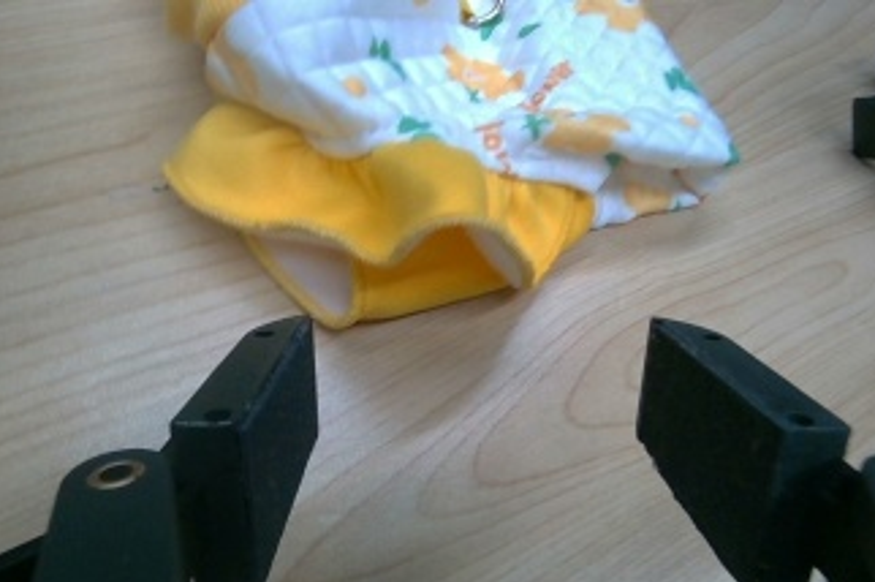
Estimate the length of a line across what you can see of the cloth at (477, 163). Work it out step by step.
Physical span ≈ 15.7 cm
Endpoints: (167, 163), (729, 163)
Span in pixels = 729 - 167 = 562 px
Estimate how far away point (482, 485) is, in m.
0.133
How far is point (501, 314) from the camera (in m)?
0.159
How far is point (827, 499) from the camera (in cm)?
6.8
